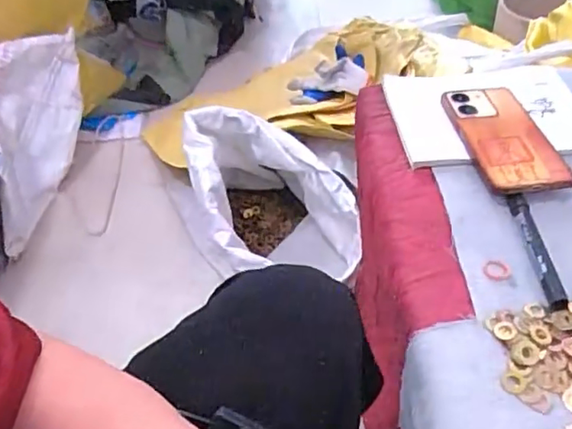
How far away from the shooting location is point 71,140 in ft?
3.582

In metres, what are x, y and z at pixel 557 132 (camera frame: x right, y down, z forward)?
(0.273, -0.083, 0.559)

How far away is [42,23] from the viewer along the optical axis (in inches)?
38.62

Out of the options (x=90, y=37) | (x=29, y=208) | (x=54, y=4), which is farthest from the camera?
(x=90, y=37)

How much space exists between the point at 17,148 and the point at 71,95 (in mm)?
138

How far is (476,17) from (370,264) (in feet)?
3.708

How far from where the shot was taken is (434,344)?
416 mm

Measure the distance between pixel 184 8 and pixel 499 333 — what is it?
101.5 cm

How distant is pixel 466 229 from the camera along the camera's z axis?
48.6 cm

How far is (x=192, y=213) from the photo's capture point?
1055mm

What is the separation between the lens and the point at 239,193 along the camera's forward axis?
1086mm

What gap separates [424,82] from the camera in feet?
2.033

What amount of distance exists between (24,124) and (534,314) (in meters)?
0.914

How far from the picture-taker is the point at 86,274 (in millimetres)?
1019

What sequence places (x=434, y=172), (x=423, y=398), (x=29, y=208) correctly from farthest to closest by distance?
(x=29, y=208)
(x=434, y=172)
(x=423, y=398)

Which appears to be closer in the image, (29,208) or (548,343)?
(548,343)

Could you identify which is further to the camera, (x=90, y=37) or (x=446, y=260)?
(x=90, y=37)

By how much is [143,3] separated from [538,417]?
110.7 cm

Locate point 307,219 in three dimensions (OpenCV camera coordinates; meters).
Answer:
(0.038, 0.008, 0.991)

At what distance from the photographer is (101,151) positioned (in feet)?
3.874

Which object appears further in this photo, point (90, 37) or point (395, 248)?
point (90, 37)

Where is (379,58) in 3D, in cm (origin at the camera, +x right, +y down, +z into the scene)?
(19.7, -33.0, 117.9)

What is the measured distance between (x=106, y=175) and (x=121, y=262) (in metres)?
0.214
